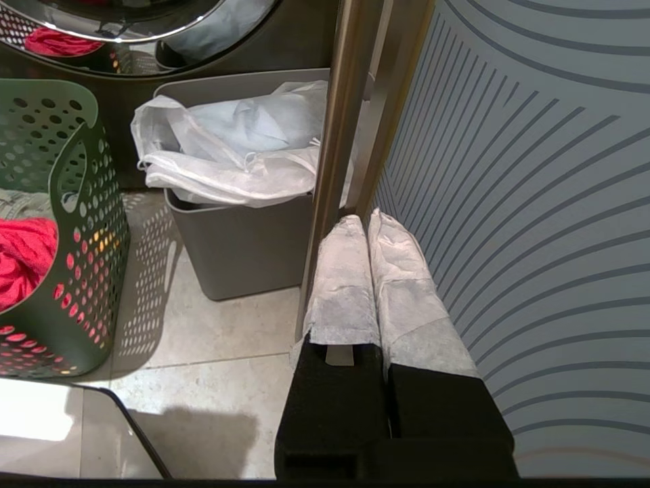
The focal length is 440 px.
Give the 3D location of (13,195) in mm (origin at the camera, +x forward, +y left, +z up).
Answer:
(737, 527, 82)

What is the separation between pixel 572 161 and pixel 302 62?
590mm

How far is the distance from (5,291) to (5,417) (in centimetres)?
20.4

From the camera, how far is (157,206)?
2.948 feet

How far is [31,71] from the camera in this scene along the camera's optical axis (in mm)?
655

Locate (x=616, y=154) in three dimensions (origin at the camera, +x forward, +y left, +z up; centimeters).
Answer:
(18.7, -12.7, 3.9)

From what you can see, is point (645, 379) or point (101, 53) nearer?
point (645, 379)

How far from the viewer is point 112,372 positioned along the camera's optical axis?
0.709m

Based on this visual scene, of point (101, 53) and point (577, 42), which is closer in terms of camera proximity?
point (577, 42)

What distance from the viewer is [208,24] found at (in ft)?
2.063

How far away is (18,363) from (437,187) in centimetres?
58.3

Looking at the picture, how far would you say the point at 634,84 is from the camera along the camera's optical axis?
17.5 centimetres

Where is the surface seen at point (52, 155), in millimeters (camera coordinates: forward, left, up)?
(734, 458, 149)

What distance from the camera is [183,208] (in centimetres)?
58.3

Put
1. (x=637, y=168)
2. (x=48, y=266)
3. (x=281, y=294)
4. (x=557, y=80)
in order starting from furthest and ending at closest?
(x=281, y=294) → (x=48, y=266) → (x=557, y=80) → (x=637, y=168)

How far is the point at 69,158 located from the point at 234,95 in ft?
0.929

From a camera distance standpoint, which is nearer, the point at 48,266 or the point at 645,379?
the point at 645,379

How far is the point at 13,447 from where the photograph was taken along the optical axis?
24.89 inches

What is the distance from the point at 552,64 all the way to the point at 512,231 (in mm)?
95

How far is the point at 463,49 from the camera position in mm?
282

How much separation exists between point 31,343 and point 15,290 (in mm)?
132

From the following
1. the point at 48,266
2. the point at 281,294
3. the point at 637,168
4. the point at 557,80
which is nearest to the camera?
the point at 637,168

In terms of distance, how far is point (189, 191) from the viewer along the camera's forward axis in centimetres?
56.7
